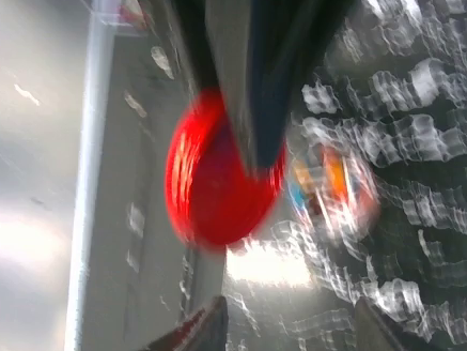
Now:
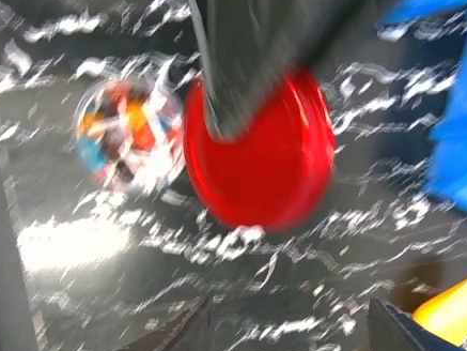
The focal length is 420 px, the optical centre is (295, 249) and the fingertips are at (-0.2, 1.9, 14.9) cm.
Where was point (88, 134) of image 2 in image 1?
[298, 179]
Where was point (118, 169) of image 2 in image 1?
[313, 211]
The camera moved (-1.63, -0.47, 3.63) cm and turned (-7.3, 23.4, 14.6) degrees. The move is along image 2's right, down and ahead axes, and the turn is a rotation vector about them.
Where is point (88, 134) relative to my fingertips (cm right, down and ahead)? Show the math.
Match in image 1: (298, 179)
Lens distortion: small
With the camera's turn undone = (298, 179) rotated by (7.3, -23.4, -14.6) degrees = (87, 138)
Shift in y = 138 − 134 = 4 px, too small to triangulate
Depth ≈ 25.3 cm
Right of the camera ≈ -12.7 cm
Down from the camera ≈ -7.0 cm
Offset = (right, down, depth) − fingertips = (-12.7, -7.0, 25.3) − (-0.2, 1.9, 14.9) = (-12.5, -8.9, 10.4) cm
Between the fingers? no
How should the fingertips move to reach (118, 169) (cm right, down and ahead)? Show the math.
Match in image 1: (313, 211)
Lens distortion: small
With the camera's turn undone = (313, 211) rotated by (7.3, -23.4, -14.6) degrees = (115, 171)
Shift in x = 115 − 118 = -3 px, too small to triangulate
Depth ≈ 27.0 cm
Right of the camera = (x − centre x) × depth ÷ focal length = (118 − 295) × 27.0 ÷ 420 = -11.4 cm
Down from the camera = (y − centre y) × depth ÷ focal length = (169 − 249) × 27.0 ÷ 420 = -5.1 cm
Offset = (right, down, depth) − fingertips = (-11.4, -5.1, 27.0) − (-0.2, 1.9, 14.9) = (-11.2, -7.0, 12.1) cm
Between the fingers? no
